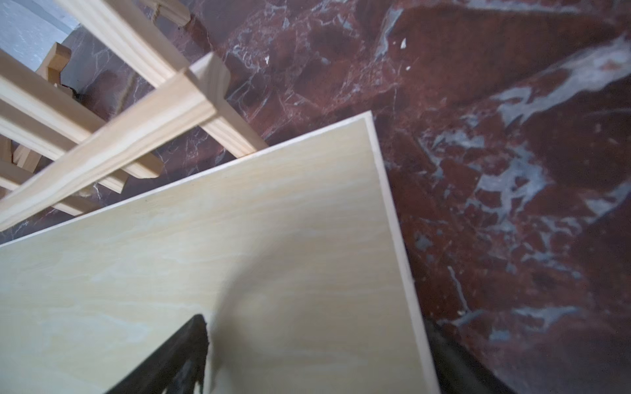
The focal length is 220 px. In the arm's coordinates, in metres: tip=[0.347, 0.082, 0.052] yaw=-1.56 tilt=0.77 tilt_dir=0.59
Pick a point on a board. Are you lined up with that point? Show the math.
Board: pixel (266, 244)
Spot straight below the gripper: (309, 324)
Gap right in the picture ≈ -0.020 m
Gap up in the picture ≈ 0.031 m
Picture right, in the arm's axes = (cos(yaw), sin(yaw)) = (cos(-1.56), sin(-1.56)) = (0.011, -1.000)
Picture up, in the arm's axes = (-sin(yaw), cos(yaw)) = (1.000, 0.011)
Move = gap right × picture right + gap up × picture up = -0.020 × (0.011, -1.000) + 0.031 × (1.000, 0.011) = (0.031, 0.020) m
New position = tip + move = (0.347, 0.082) + (0.031, 0.020) = (0.378, 0.102) m
Distance to move = √(0.031² + 0.020²) = 0.037 m
Lined up (within 0.02 m)? 0.037 ≥ 0.02, so no
